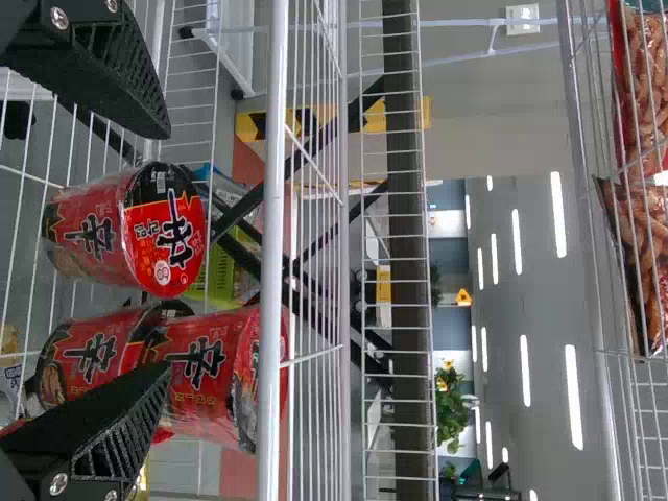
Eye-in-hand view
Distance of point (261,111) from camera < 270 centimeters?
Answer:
Yes
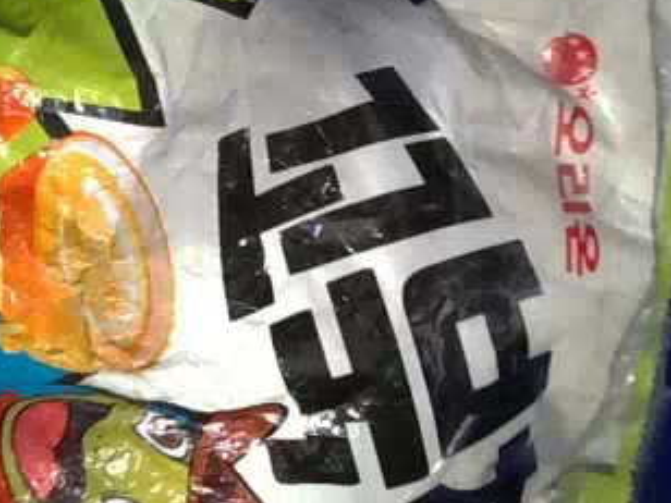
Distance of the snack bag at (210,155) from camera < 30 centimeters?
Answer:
Yes
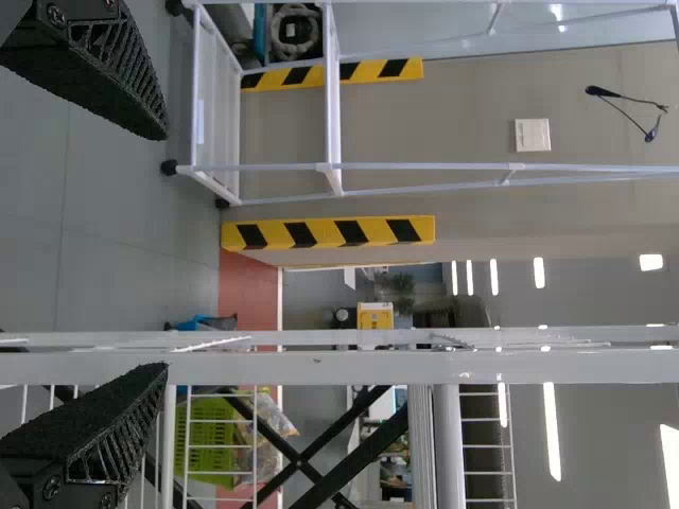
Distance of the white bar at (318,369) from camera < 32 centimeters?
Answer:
Yes
